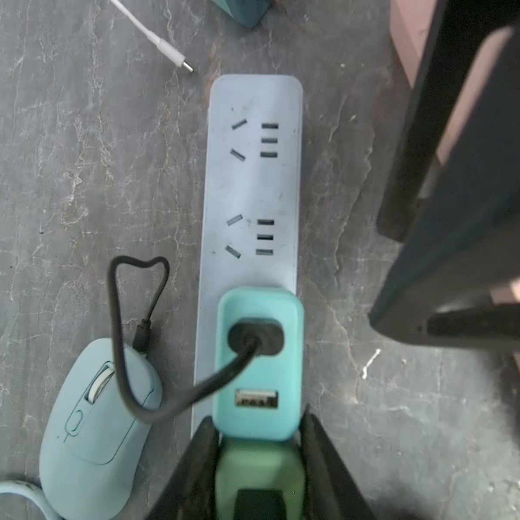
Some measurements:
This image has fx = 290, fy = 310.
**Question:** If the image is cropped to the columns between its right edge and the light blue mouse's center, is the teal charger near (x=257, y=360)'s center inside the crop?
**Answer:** Yes

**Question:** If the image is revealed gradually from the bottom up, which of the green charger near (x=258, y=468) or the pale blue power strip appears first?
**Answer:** The green charger

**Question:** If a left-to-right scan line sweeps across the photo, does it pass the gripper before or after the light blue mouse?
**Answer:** After

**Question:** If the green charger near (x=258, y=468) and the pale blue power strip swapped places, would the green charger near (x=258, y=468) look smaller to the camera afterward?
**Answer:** Yes

